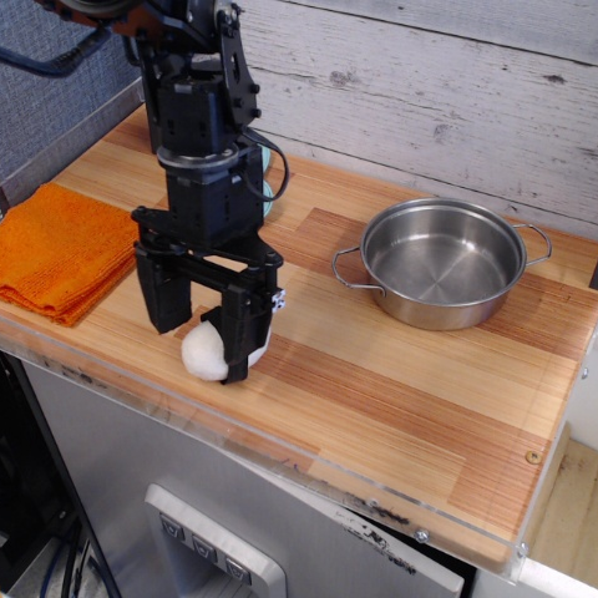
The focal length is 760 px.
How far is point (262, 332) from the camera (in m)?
0.408
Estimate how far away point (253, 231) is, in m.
0.397
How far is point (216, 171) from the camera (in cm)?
36.8
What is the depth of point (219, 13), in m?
0.329
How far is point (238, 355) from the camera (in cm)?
39.4
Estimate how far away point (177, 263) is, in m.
0.409
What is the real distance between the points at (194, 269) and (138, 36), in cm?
12.6
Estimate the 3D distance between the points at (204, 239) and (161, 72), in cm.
8.4
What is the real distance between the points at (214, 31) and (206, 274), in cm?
12.5
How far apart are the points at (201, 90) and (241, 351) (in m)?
0.132
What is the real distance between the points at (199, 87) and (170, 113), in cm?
2.1
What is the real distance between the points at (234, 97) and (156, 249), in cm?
10.3
